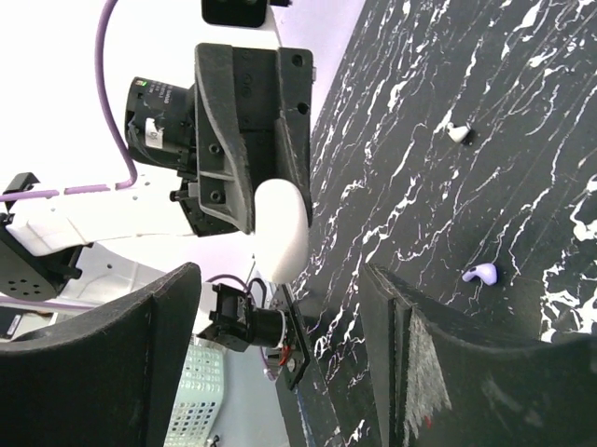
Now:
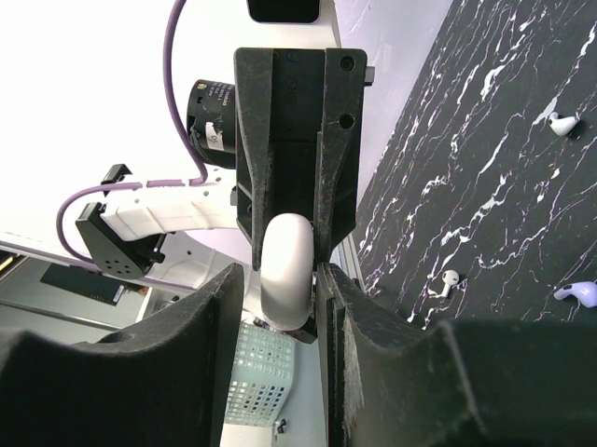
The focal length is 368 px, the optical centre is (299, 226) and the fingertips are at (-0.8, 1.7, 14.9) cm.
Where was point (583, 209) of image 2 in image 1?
[479, 203]
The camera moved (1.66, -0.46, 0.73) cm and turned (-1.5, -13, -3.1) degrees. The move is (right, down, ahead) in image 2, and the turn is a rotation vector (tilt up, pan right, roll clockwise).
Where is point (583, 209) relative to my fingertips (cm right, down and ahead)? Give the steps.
In image 1: (479, 203)
Lens distortion: small, but the point shifts too little to triangulate reliably
Depth by eye ≈ 26.3 cm
Right of the camera ≈ 20.6 cm
Down from the camera ≈ -1.3 cm
From the fingertips = (right, down, depth) - fingertips = (20.6, -1.3, 26.3) - (-0.8, 1.7, 14.9) = (21.4, -3.0, 11.4) cm
Would the fingertips close on that exact spot? no
